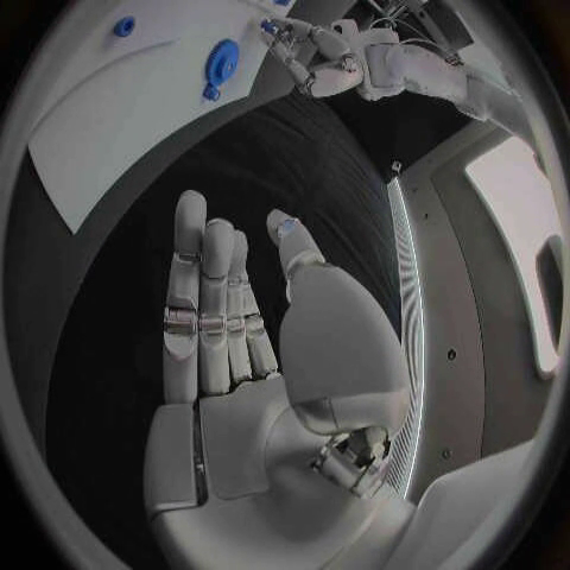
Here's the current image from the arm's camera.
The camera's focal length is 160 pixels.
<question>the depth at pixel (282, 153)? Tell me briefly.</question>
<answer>In camera coordinates, pixel (282, 153) has a depth of 89 centimetres.</answer>
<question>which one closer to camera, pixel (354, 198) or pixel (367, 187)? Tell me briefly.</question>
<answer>Between pixel (354, 198) and pixel (367, 187), the one closer to the camera is pixel (354, 198).</answer>
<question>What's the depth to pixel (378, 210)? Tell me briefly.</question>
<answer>Pixel (378, 210) lies at roughly 159 centimetres from the camera.</answer>
